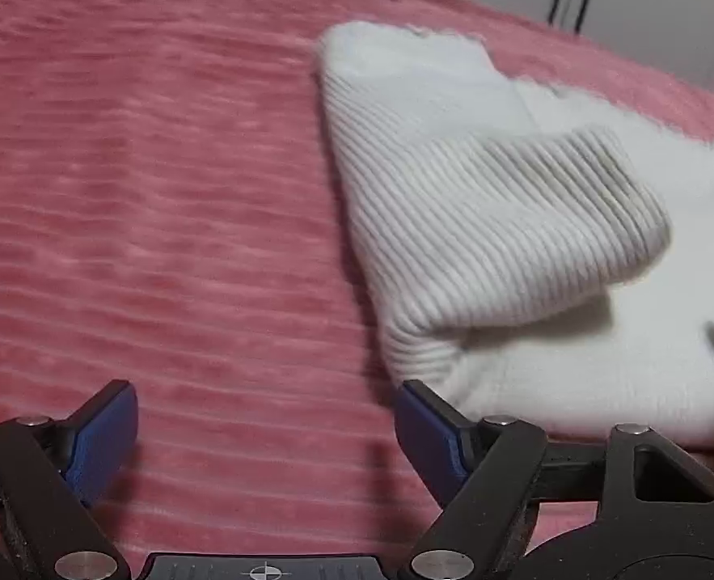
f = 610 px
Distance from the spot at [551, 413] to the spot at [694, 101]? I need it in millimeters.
469 millimeters
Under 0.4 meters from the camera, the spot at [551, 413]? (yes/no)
yes
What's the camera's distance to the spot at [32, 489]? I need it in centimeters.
7.5 centimeters
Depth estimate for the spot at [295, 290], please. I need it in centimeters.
23.4 centimeters
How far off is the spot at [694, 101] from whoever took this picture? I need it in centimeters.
51.0 centimeters
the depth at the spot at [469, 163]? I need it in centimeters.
22.2 centimeters
